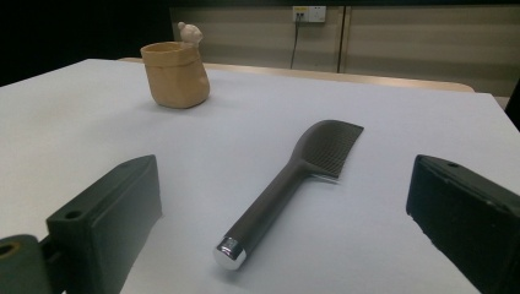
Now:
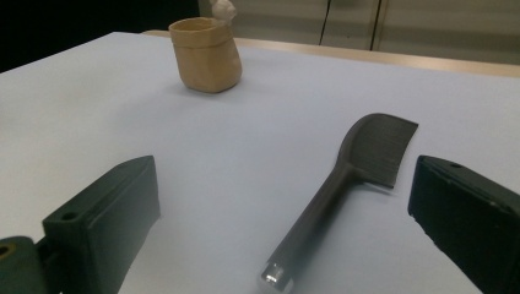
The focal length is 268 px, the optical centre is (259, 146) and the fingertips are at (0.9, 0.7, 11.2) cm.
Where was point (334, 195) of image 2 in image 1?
[286, 184]
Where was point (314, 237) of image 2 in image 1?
[267, 217]
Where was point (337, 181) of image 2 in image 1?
[289, 173]
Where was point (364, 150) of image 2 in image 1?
[315, 148]
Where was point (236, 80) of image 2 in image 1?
[204, 97]
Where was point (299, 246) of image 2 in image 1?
[252, 224]
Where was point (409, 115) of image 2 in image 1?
[356, 121]
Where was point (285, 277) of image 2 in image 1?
[238, 247]
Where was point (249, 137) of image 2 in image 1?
[215, 144]
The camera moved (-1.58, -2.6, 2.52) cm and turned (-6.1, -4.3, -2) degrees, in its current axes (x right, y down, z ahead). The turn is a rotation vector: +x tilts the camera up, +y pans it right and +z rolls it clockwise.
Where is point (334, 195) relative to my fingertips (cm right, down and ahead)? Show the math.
Match in image 1: (286, 184)
Lens distortion: small
Without the rotation = (286, 184) rotated by (6.1, 4.3, 2) degrees = (305, 157)
Disparity in y = 157 - 195 = -38 px
Pixels from centre = 157 - 146 = 11 px
Depth = (focal length × move down - pixels from centre × move ahead) / disparity = (268 × (-2.6) - 11 × 2.52) / (-38) = (-696.8 - 27.72) / (-38) = -724.52 / (-38) = 19.1 cm
Right of the camera = (x - centre x) × depth / focal length = (334 - 259) × 19.1 / 268 = 5.3 cm
Down from the camera = (y - centre y) × depth / focal length = (195 - 146) × 19.1 / 268 = 3.5 cm
Offset = (right, down, depth) - fingertips = (5.3, 3.5, 19.1) - (0.9, 0.7, 11.2) = (4.4, 2.8, 7.9) cm
Between the fingers? no
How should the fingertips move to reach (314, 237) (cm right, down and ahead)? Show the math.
Match in image 1: (267, 217)
Lens distortion: small
Without the rotation = (267, 217) rotated by (6.1, 4.3, 2) degrees = (285, 188)
Disparity in y = 188 - 237 = -49 px
Pixels from centre = 188 - 146 = 42 px
Depth = (focal length × move down - pixels from centre × move ahead) / disparity = (268 × (-2.6) - 42 × 2.52) / (-49) = (-696.8 - 105.84) / (-49) = -802.64 / (-49) = 16.4 cm
Right of the camera = (x - centre x) × depth / focal length = (314 - 259) × 16.4 / 268 = 3.4 cm
Down from the camera = (y - centre y) × depth / focal length = (237 - 146) × 16.4 / 268 = 5.6 cm
Offset = (right, down, depth) - fingertips = (3.4, 5.6, 16.4) - (0.9, 0.7, 11.2) = (2.5, 4.9, 5.2) cm
Between the fingers? no
